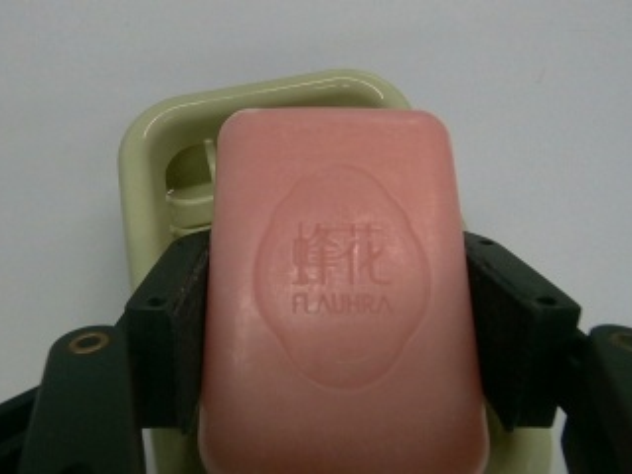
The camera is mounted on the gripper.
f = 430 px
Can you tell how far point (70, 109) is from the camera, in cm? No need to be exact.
15 centimetres

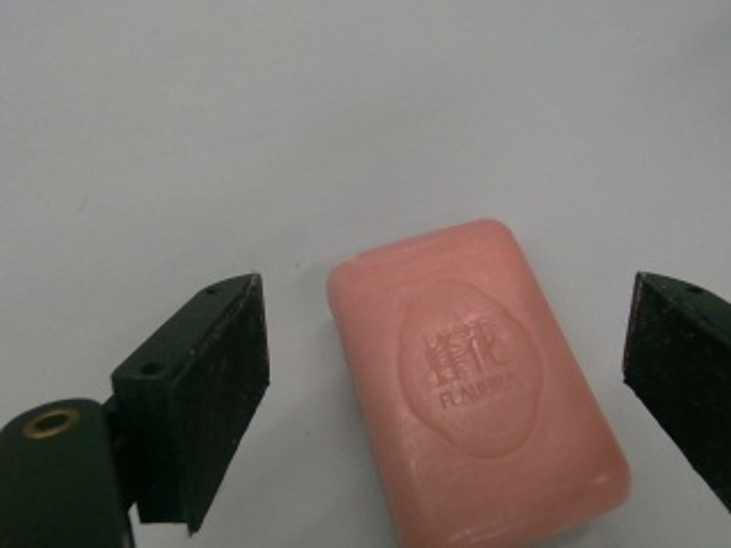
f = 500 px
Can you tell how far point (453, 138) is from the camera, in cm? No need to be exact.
18 centimetres

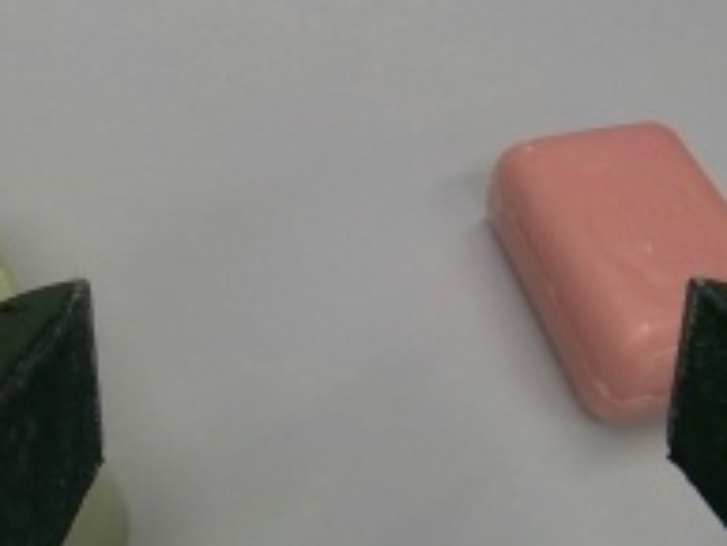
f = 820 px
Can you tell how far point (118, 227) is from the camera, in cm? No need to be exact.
23 centimetres

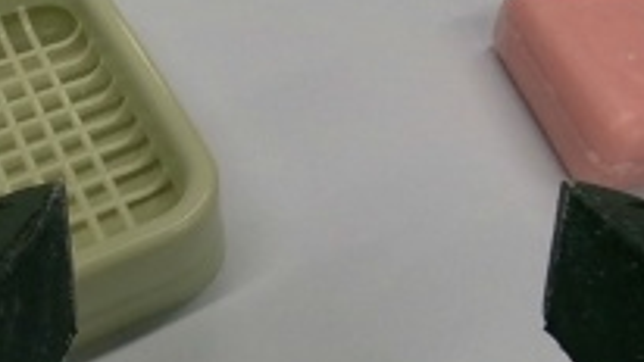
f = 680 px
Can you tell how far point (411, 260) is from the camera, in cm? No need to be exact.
20 centimetres

